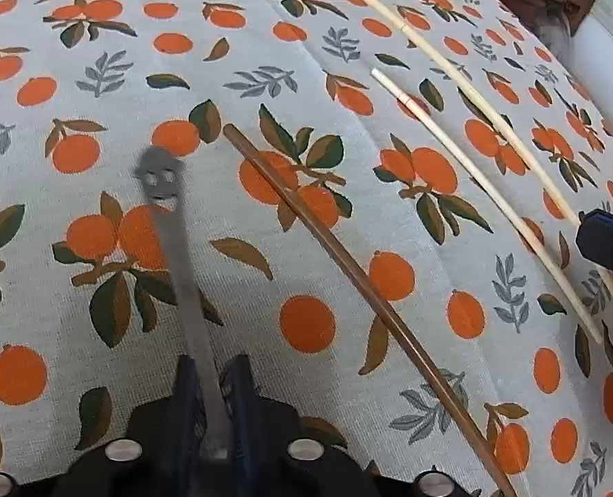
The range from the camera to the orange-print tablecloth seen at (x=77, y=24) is 19.3 centimetres.
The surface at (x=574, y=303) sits 19.3 centimetres from the camera.
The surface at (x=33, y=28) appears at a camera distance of 18.5 centimetres.
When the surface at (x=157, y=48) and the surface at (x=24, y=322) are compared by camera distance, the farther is the surface at (x=157, y=48).
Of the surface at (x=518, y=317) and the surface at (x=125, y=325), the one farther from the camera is the surface at (x=518, y=317).
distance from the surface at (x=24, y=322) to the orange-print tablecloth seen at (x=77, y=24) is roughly 17.8 centimetres
